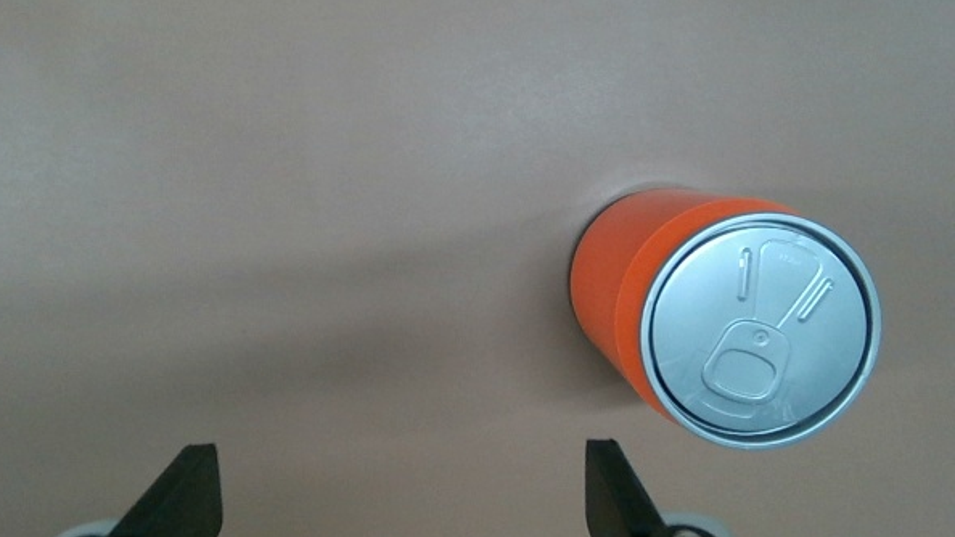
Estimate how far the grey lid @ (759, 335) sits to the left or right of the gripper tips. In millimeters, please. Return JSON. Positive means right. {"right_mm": 228}
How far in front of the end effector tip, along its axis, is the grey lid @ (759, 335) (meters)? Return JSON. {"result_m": 0.252}
